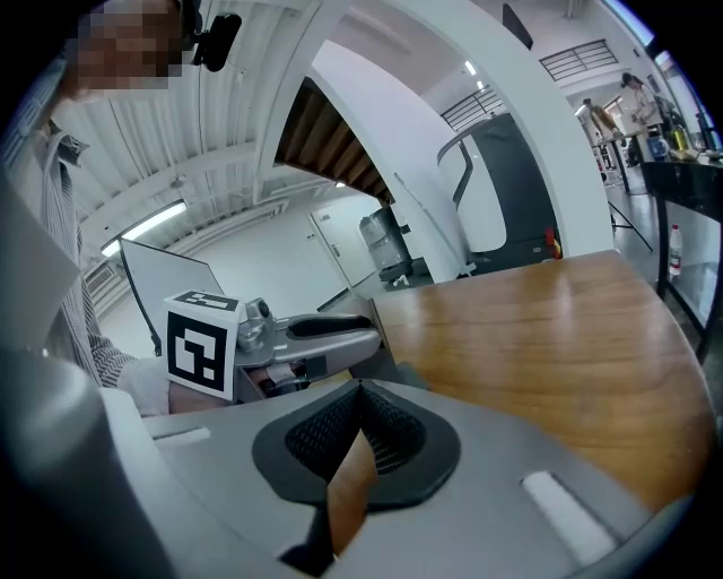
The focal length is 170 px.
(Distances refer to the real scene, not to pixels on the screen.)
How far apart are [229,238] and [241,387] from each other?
3.681 metres

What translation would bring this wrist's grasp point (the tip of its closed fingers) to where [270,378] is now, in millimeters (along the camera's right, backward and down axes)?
(-70, -17, 21)

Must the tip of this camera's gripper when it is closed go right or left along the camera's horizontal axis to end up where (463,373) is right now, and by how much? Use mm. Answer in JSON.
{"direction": "right", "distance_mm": 152}

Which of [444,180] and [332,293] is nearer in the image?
[444,180]

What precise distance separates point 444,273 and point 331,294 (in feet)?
9.114

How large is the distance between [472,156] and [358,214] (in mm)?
3640

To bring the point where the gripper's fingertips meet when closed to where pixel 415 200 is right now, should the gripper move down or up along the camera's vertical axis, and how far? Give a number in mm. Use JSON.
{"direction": "up", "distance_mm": 665}

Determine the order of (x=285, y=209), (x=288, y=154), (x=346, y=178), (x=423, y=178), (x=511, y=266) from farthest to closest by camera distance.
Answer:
1. (x=285, y=209)
2. (x=346, y=178)
3. (x=288, y=154)
4. (x=423, y=178)
5. (x=511, y=266)

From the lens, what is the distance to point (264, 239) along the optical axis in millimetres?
3027

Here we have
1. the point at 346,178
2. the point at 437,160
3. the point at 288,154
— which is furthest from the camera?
the point at 346,178

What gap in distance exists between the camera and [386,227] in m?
2.262

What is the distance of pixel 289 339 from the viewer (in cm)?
13.8

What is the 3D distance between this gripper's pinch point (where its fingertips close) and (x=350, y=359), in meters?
0.039

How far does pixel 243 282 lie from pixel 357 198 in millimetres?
3394

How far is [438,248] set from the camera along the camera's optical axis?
45.91 inches

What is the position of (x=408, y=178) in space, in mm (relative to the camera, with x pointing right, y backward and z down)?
(329, -1072, -799)

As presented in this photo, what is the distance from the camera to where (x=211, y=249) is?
2506mm

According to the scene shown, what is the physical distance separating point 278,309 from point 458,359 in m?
3.310

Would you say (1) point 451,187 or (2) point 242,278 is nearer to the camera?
(1) point 451,187

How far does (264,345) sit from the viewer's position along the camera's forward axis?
0.407 ft

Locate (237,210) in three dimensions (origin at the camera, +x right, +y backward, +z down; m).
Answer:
(-2.325, -2.610, -1.477)

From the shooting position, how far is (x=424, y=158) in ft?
4.200

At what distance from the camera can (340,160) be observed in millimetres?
2152

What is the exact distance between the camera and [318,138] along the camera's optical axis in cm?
172.9

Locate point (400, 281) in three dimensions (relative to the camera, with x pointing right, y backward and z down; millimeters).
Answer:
(423, -1857, -98)

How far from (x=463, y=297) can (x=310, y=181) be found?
3.314 metres

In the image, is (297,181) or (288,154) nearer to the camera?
(288,154)
